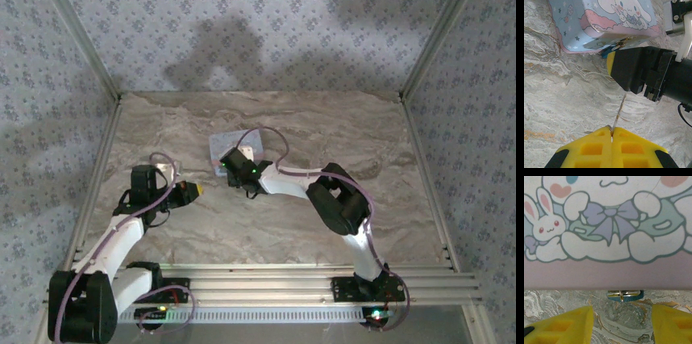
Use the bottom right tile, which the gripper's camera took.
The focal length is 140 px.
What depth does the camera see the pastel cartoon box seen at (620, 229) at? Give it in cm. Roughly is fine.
5

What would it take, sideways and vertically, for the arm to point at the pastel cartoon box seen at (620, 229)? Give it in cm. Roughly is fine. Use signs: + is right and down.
+0, -6

